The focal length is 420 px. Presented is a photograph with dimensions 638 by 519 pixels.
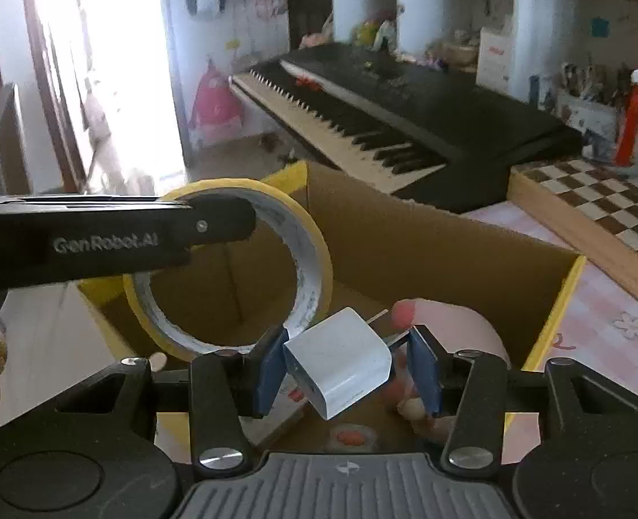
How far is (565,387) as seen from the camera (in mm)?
73

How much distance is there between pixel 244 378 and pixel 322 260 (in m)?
0.099

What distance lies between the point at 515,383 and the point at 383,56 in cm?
102.0

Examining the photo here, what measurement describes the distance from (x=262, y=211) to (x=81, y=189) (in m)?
2.660

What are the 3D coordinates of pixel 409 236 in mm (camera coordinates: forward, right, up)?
(311, 67, 17)

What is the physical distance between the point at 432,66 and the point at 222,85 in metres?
1.734

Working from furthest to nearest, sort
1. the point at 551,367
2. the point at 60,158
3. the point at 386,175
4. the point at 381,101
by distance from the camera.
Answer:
the point at 60,158 > the point at 381,101 > the point at 386,175 > the point at 551,367

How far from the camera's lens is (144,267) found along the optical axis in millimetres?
115

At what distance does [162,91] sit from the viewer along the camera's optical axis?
2338 mm

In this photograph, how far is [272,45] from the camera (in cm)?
226.1

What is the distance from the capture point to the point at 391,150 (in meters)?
0.608

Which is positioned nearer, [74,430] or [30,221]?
[74,430]

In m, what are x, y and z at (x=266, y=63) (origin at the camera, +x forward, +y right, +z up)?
(1.168, -0.163, 0.579)

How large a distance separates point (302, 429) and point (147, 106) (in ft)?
8.500

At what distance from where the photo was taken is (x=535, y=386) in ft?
0.269

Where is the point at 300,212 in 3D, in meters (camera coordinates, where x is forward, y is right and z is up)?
(0.182, -0.008, 0.020)

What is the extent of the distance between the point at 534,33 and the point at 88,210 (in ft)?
2.586

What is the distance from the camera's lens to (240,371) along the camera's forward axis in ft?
0.318

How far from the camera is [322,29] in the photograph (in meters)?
1.809

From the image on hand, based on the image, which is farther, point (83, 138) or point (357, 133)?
point (83, 138)

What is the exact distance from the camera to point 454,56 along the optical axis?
88.1 centimetres

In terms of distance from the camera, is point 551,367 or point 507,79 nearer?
point 551,367

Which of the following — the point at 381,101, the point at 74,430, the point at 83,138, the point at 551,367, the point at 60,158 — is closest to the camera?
the point at 74,430
